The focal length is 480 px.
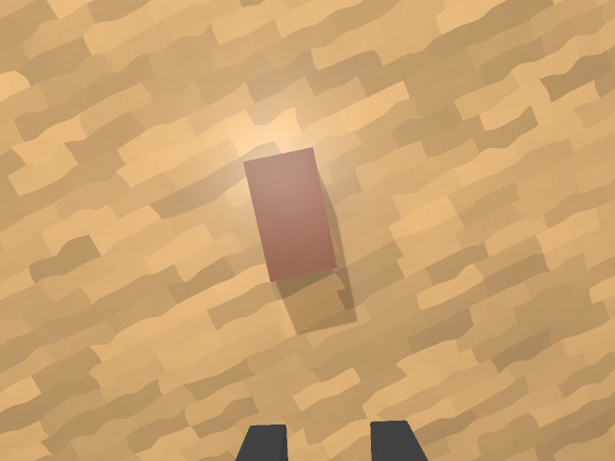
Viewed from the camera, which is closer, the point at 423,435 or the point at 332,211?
the point at 332,211

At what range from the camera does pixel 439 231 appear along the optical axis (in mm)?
222

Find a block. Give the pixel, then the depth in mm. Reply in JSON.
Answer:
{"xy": [290, 214], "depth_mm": 195}

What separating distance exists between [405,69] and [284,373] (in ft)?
0.49

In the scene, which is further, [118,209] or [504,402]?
[504,402]

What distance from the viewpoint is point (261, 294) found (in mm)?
221

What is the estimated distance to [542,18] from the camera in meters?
0.21

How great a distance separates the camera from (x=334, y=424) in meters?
0.23

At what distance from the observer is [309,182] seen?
0.19 meters

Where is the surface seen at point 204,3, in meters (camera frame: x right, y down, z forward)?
(-0.043, -0.094, 0.200)

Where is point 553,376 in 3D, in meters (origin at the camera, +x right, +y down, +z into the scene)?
(0.121, 0.072, 0.238)

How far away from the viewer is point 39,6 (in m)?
0.20

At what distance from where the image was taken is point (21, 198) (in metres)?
0.21

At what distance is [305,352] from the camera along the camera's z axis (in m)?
0.23

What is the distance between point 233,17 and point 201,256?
4.08 inches

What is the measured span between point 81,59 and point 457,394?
229mm

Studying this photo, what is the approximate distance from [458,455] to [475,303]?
0.08 metres

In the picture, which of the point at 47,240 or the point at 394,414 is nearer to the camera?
the point at 47,240
